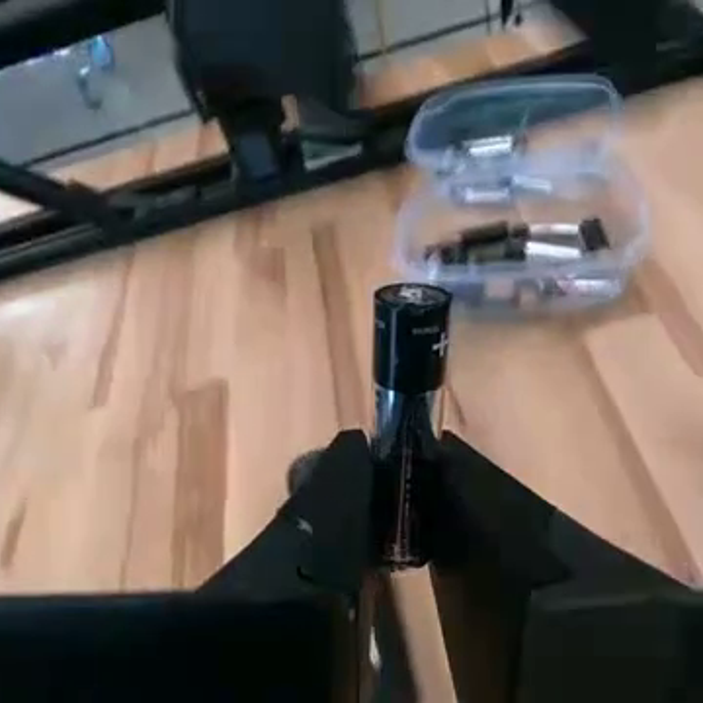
(1) will need to grip the container, how wide is it
Solution: 0.163 meters
(2) Out of the container and the battery, which is closer in?
Solution: The battery
(3) How far apart are the container at column 520, row 186 and the battery at column 407, row 399 in real space, point to point?
Solution: 0.403 meters
